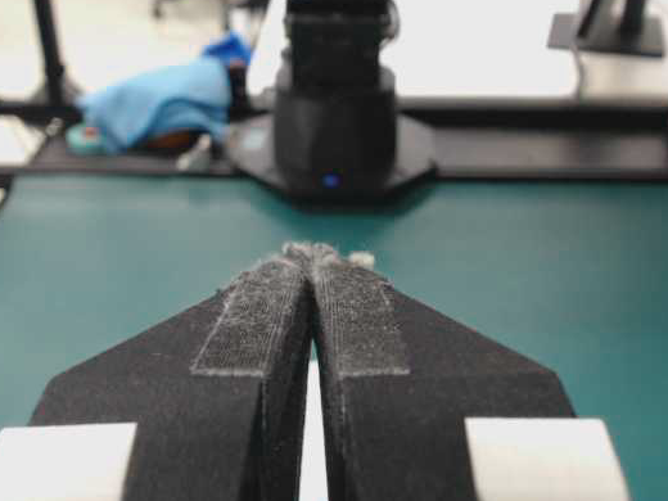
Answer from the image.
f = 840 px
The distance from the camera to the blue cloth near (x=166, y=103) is 84.4 centimeters.
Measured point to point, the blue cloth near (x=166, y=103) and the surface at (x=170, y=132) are 3.2 centimeters apart.
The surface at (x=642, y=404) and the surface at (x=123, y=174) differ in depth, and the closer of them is the surface at (x=642, y=404).
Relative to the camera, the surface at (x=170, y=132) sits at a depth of 86.0 centimeters.
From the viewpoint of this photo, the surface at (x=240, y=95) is 93.8 centimeters away.
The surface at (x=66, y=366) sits 57.9 centimeters from the camera.
